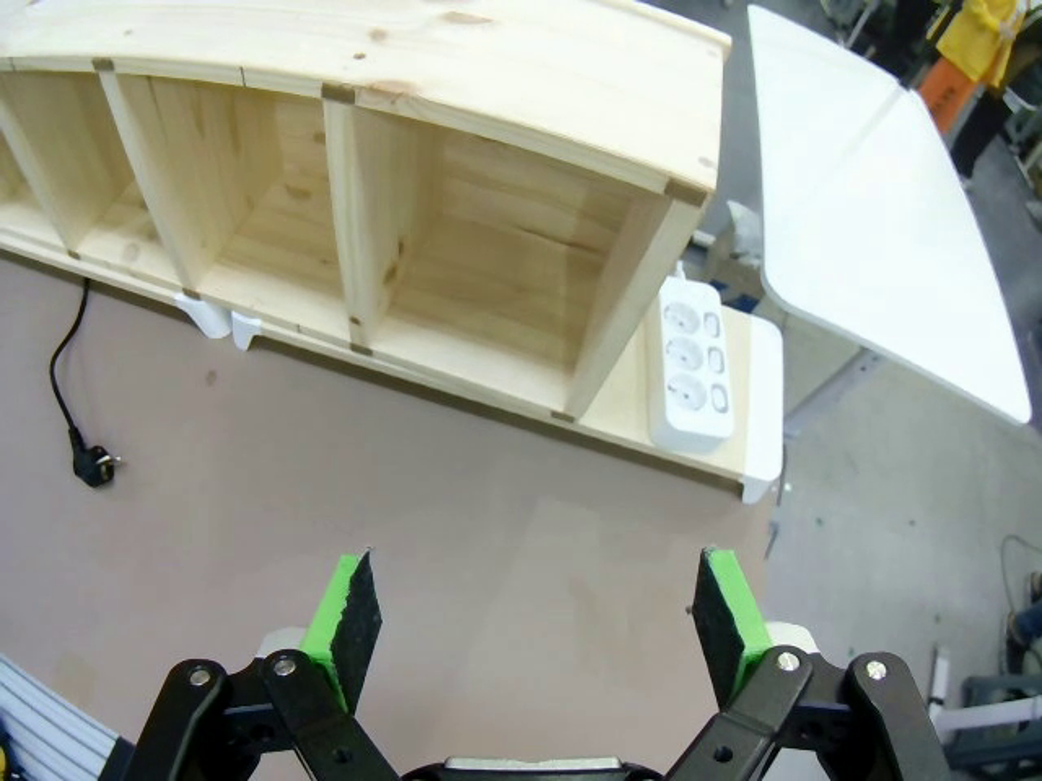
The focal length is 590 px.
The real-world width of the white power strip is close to 3.1 inches.
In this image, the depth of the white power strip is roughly 20.7 inches.
